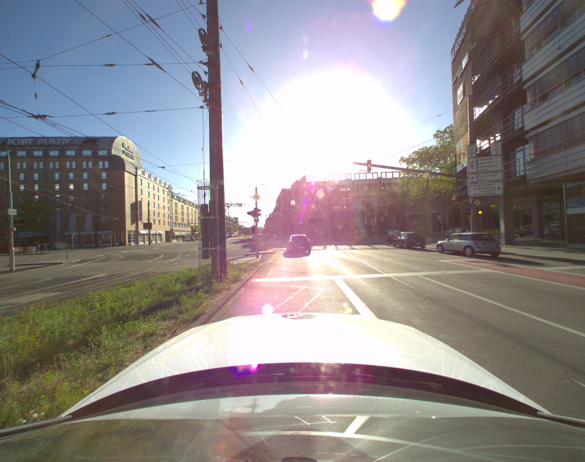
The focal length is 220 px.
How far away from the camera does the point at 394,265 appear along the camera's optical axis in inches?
378

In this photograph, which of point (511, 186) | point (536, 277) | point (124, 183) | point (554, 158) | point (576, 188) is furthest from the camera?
point (124, 183)

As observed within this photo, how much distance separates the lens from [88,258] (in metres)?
19.8

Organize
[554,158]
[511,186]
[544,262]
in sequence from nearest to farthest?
[544,262], [554,158], [511,186]

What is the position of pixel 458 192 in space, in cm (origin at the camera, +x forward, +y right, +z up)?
(2456, 1813, 418)

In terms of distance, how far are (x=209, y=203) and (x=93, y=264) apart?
14.2 meters

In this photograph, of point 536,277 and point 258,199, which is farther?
point 258,199

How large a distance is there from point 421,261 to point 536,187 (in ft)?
48.6

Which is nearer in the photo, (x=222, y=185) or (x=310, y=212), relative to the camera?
(x=222, y=185)

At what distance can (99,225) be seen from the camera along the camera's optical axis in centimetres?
5539

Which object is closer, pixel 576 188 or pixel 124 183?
pixel 576 188

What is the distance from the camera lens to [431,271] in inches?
321

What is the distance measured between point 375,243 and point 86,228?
6293 cm

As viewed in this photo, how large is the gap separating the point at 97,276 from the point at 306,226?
62.1 m

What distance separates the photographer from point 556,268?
324 inches

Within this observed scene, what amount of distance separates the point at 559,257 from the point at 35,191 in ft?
297

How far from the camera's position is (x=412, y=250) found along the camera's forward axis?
680 inches

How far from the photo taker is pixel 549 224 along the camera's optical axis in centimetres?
2021

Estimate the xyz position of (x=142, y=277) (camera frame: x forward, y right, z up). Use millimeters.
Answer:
(8119, -5699, -1756)

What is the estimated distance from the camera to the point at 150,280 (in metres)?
8.02

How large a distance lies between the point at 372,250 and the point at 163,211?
269 ft

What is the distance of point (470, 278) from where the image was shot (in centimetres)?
671

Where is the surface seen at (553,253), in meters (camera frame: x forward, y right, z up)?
(11.85, 13.88, -1.29)
